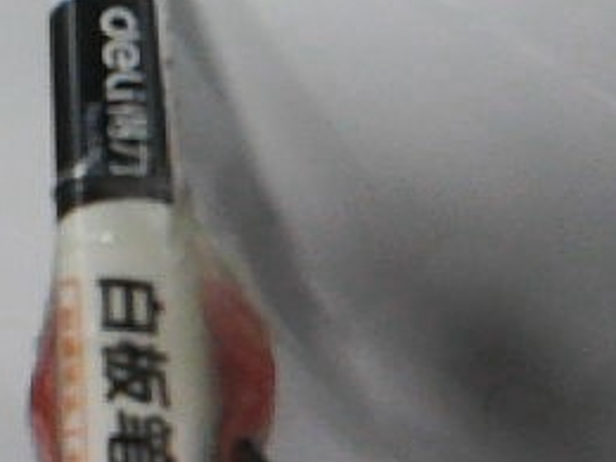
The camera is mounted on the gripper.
1. When you look at this picture and think about how far things are from the camera, which would you say is nearer, the spot at (366, 406) or the spot at (491, 207)?
(a) the spot at (366, 406) (b) the spot at (491, 207)
b
2. What's the length of the vector from the spot at (491, 207) to the spot at (176, 157)?
(a) 0.6 inches (b) 1.5 inches (c) 0.4 inches (d) 1.0 inches
b
3. how far is the spot at (190, 74) from the spot at (366, 406) in real life
(a) 2.1 inches (b) 3.0 inches
a
4. the depth at the spot at (539, 193)?
(a) 5.4 inches (b) 10.9 inches
a
5. In this image, which is closer: the spot at (245, 456) or the spot at (190, 74)?
(a) the spot at (245, 456) (b) the spot at (190, 74)
a
6. Tell me how far into the scene the spot at (176, 157) sits, measured from the camera.
(a) 5.2 inches (b) 2.6 inches (c) 21.8 inches (d) 10.7 inches
a
7. what depth is the spot at (465, 193) at
(a) 5.6 inches (b) 3.0 inches
a
